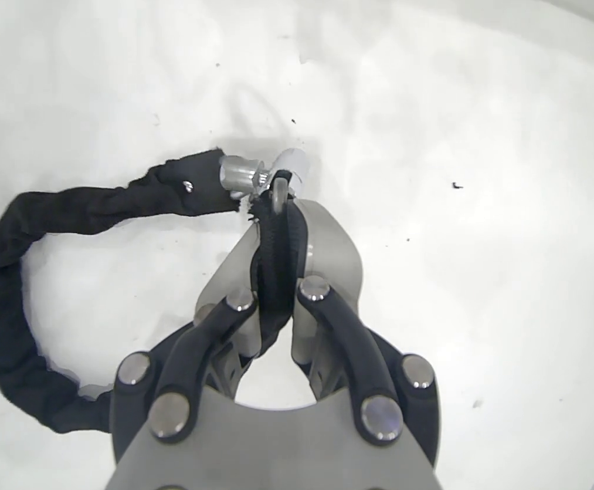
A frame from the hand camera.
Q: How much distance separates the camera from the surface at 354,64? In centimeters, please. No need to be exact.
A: Around 16 cm.
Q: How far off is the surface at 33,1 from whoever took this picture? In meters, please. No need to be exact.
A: Around 0.13 m.
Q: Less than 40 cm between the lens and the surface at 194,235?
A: Yes.
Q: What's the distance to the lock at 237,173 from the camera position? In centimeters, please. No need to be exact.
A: Around 14 cm.
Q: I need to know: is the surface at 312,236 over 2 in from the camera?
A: Yes.
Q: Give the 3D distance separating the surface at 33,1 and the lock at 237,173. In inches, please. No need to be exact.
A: Around 6 in.
